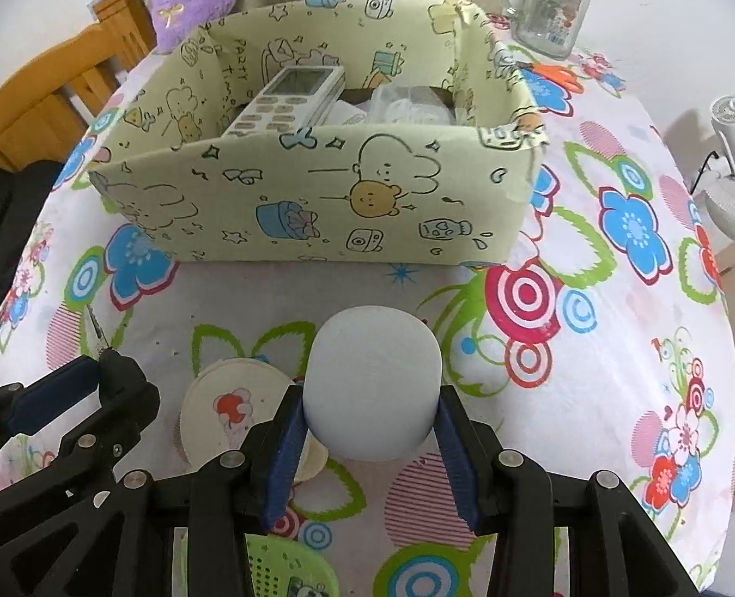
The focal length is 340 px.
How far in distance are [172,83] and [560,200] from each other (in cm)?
26.8

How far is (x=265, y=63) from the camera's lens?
7.55 inches

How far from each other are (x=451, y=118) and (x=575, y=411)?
0.683ft

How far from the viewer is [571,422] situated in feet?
0.50

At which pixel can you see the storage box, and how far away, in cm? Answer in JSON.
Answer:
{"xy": [352, 194], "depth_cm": 12.4}

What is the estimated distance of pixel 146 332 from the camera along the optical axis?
0.597 ft

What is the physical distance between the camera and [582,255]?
18.8 centimetres

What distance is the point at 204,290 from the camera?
190mm

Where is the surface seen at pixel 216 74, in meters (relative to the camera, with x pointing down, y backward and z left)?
(-0.166, -0.189, 0.111)

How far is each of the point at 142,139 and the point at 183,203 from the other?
0.06m

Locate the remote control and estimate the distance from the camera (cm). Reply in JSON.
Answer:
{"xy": [292, 98], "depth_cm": 16.8}

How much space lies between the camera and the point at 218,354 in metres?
0.18

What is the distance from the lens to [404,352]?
0.11 meters

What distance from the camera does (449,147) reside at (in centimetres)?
10.0

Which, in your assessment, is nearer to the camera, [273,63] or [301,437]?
[301,437]

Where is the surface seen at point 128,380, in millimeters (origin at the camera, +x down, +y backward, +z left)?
(35, -116, 104)

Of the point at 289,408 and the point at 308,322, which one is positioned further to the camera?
the point at 308,322

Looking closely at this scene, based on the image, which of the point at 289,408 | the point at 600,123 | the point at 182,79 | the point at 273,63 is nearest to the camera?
the point at 289,408

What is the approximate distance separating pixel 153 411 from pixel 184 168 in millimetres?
102
